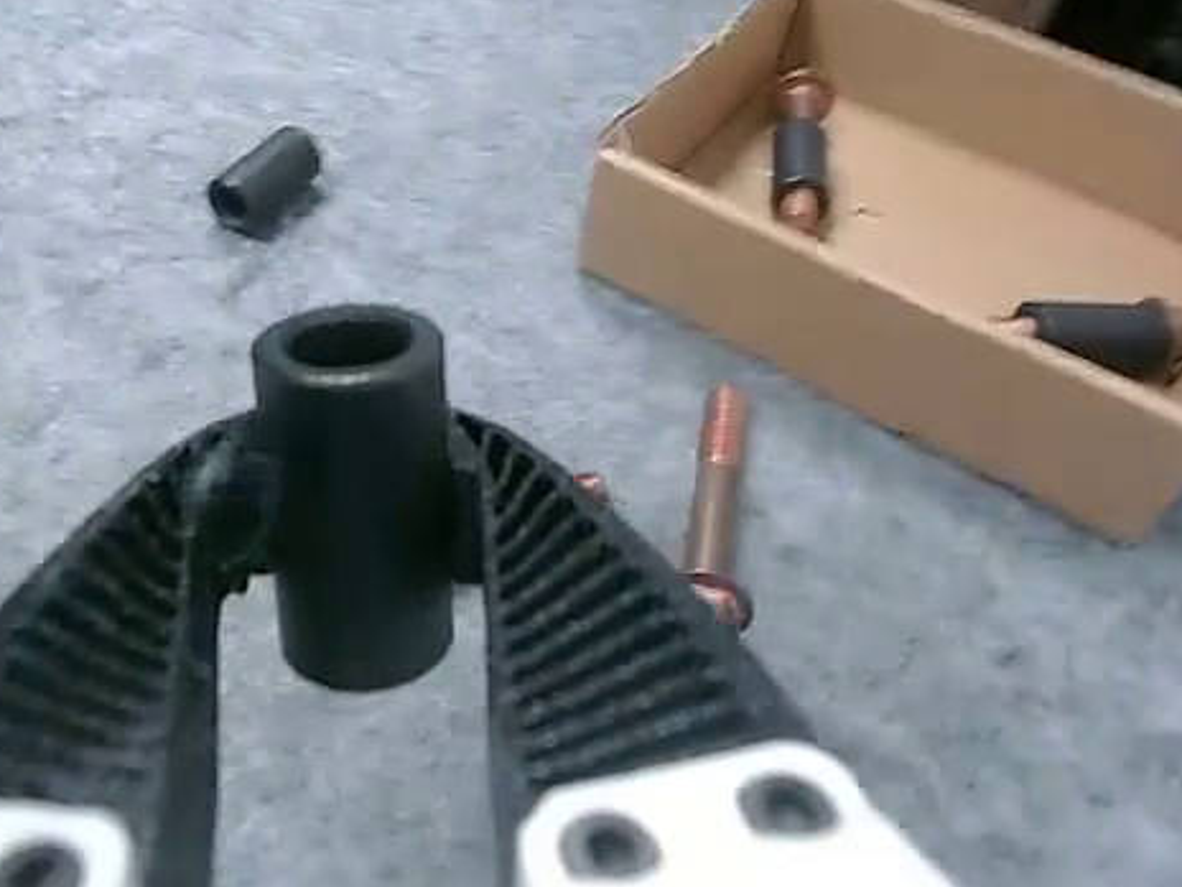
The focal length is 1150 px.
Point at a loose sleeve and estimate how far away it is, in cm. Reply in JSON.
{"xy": [263, 179], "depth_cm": 31.4}
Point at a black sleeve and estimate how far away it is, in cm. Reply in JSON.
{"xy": [352, 488], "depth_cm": 12.0}
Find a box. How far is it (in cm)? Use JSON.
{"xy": [831, 327], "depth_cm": 28.1}
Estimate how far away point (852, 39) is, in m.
0.391
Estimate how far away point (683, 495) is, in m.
0.266
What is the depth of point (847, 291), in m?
0.274
